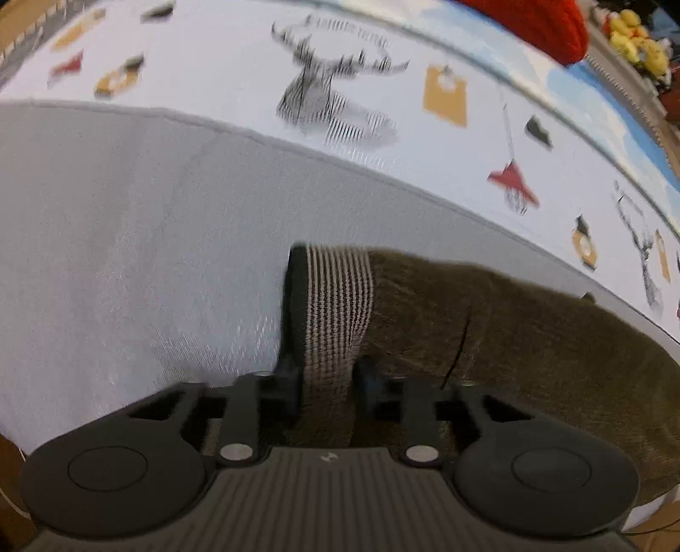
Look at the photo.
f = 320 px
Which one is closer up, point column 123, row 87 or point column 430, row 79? point column 123, row 87
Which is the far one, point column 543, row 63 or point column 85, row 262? point column 543, row 63
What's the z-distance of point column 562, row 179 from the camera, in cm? 35.4
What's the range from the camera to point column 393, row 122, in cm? 30.1
